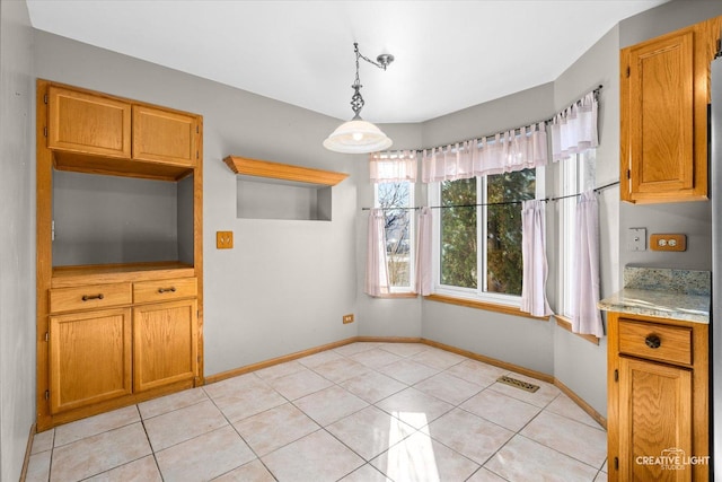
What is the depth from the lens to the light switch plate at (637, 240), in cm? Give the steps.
Edge pixels: (637, 227), (637, 251)
Physical span across the line of sight ≈ 14.9 cm
Span in pixels = 251 - 227 = 24 px
Focal length ≈ 330 px
Depth = focal length * physical span / span in pixels = 330 * 14.9 / 24 = 204.9 cm
